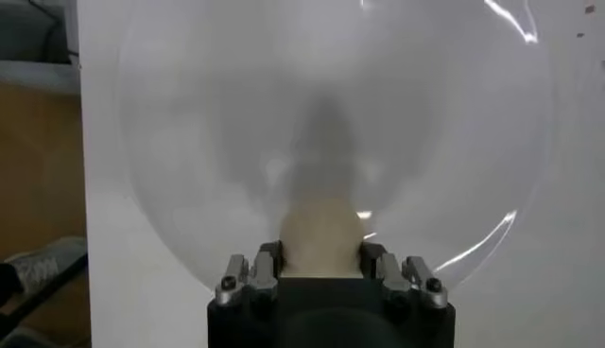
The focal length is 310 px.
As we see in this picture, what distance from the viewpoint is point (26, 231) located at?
3.320 ft

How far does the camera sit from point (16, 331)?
3.312 ft

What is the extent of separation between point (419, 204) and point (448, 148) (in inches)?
1.97

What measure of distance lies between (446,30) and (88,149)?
0.29 meters

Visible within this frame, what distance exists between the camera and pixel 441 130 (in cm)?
24.7

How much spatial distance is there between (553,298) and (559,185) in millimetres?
96

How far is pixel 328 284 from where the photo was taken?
0.16 m

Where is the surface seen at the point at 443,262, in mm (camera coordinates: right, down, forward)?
(113, 70, 257)

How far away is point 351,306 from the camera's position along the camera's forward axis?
0.467 ft

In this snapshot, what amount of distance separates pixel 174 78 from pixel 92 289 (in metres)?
0.18

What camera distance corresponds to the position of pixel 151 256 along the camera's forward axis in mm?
252

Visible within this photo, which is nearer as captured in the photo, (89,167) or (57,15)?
(89,167)

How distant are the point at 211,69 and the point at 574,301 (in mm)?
351

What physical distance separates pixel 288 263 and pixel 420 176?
0.12 metres

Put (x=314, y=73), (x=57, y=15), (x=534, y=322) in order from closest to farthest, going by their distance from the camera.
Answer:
(x=314, y=73), (x=534, y=322), (x=57, y=15)

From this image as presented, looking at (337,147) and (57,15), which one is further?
(57,15)

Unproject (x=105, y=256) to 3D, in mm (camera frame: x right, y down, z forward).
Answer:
(-162, 64, 251)

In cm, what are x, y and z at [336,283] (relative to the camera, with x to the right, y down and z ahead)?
(1.5, 5.3, 15.9)

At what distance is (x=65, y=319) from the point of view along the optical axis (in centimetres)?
105.6

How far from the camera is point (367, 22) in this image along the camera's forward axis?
23.6 cm

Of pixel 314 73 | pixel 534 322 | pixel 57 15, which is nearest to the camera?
pixel 314 73

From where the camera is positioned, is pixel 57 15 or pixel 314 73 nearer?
pixel 314 73

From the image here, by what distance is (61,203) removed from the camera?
100.6cm
